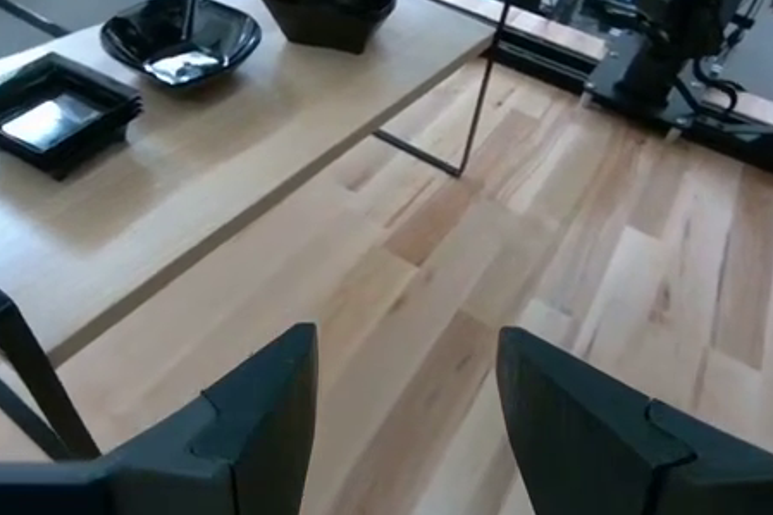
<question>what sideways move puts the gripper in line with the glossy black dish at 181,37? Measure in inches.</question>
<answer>5.0 inches to the left, more or less.</answer>
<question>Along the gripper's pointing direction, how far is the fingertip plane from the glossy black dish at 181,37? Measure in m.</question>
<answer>Close to 0.276 metres.</answer>
